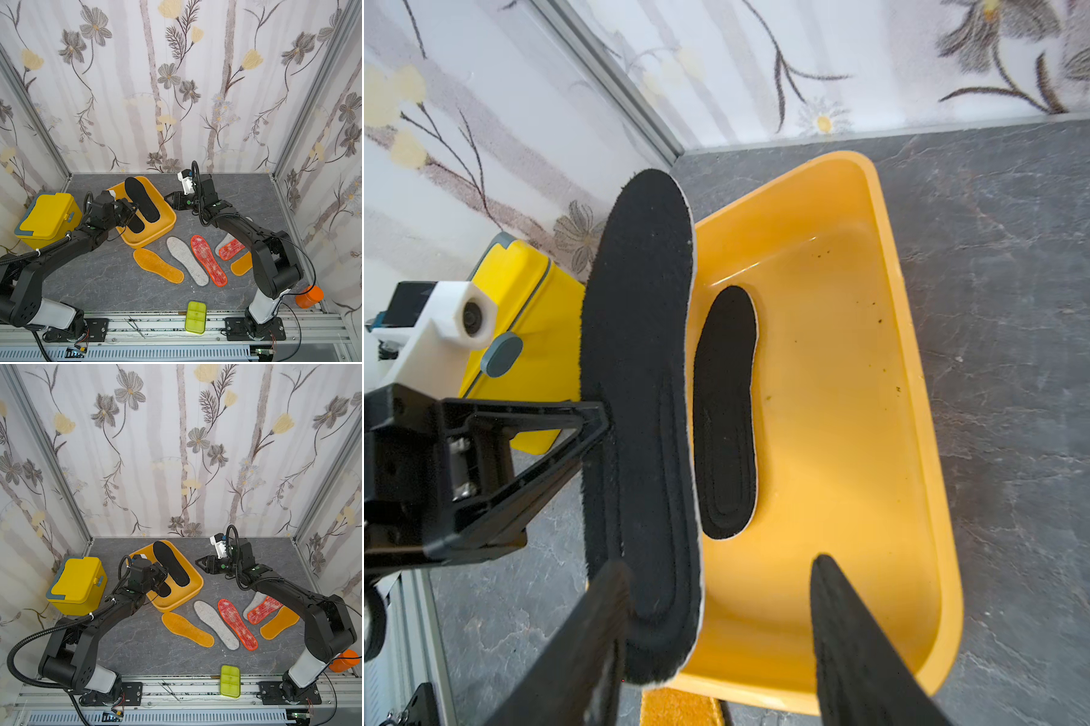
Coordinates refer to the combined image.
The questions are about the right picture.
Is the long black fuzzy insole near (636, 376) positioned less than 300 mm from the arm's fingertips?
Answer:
Yes.
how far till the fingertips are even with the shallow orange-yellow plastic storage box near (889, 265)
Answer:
~193 mm.
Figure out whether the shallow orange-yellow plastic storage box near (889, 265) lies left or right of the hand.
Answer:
Right.
